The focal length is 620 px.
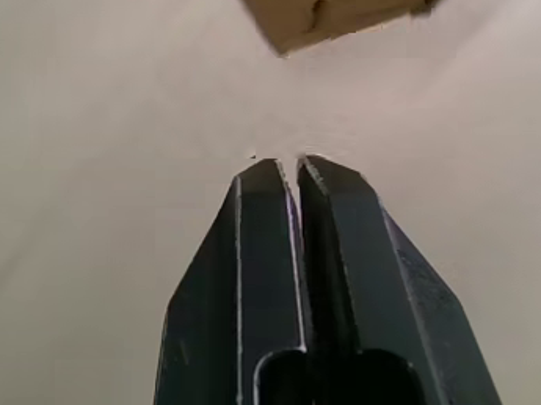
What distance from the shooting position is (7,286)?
24.7 cm

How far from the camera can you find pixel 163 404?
6.4 cm

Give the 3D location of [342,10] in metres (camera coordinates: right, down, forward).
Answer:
(0.022, -0.058, 0.183)

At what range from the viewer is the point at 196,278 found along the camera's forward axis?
0.234 feet

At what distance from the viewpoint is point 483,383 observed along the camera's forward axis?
6.5 centimetres

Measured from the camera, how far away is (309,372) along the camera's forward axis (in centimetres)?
6.5

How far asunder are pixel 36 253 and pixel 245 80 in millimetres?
112

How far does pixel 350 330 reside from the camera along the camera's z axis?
64 millimetres

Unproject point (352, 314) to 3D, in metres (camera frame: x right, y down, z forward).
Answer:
(0.008, 0.011, 0.064)

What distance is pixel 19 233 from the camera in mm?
260

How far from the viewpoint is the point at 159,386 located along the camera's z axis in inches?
2.56

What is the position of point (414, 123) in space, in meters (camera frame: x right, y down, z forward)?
(0.058, -0.031, 0.245)

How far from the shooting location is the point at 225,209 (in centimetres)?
7.9
